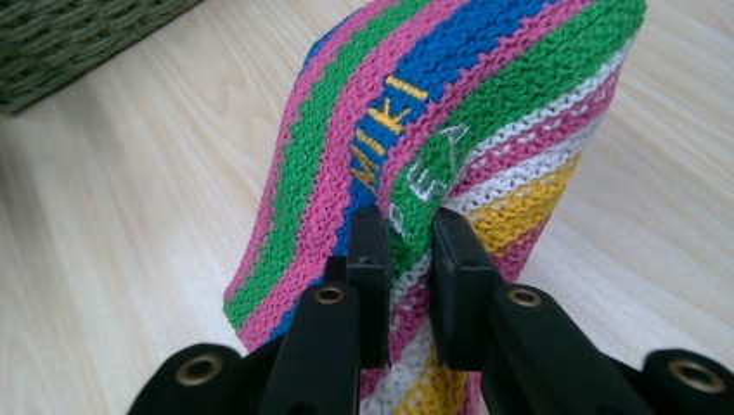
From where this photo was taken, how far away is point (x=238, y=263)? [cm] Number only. 20.4
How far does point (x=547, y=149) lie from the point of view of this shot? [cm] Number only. 8.6
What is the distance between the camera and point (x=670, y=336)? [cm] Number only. 15.7
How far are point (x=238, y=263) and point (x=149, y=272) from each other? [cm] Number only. 5.4
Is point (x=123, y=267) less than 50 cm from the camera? Yes.
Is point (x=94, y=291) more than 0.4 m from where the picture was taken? No.
